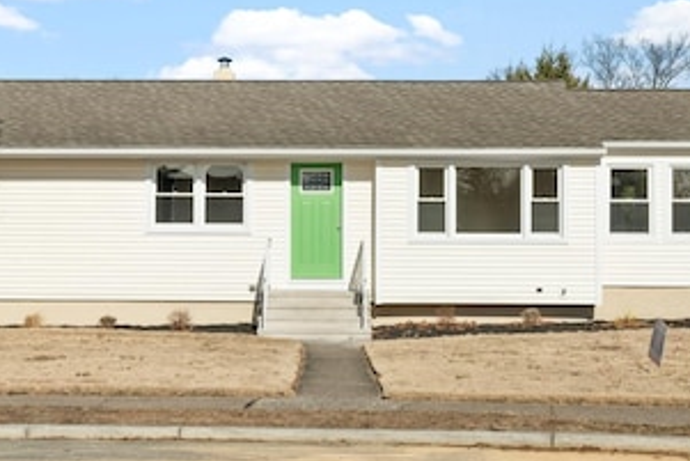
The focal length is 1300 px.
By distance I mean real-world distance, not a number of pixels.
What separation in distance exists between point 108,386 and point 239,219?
8.58 m

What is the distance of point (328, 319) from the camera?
20.9 m

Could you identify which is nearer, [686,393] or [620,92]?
[686,393]

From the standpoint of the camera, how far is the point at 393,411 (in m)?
13.2

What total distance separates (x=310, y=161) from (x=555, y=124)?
4521mm

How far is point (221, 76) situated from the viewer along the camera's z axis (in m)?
29.4

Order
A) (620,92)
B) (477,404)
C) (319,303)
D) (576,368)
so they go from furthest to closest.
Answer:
(620,92)
(319,303)
(576,368)
(477,404)

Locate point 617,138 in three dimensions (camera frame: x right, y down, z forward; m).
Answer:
(4.93, -1.66, 23.53)

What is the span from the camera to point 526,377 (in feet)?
51.1

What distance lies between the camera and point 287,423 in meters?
12.8

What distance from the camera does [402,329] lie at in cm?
2161

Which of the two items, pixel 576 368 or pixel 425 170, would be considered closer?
pixel 576 368

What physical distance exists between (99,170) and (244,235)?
2.82 m

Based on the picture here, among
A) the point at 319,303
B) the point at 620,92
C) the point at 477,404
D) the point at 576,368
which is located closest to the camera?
the point at 477,404

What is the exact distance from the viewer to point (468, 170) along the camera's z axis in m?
23.0

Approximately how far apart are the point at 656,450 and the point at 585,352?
610 centimetres

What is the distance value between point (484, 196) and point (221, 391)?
9.72 meters

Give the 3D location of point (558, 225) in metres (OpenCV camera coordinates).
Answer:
(3.72, -0.08, 22.75)

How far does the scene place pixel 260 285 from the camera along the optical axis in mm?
22283

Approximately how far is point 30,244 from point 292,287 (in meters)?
4.70

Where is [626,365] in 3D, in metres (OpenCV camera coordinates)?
(3.57, 1.71, 16.55)

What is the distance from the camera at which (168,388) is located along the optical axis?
14499mm

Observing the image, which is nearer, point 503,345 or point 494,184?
point 503,345
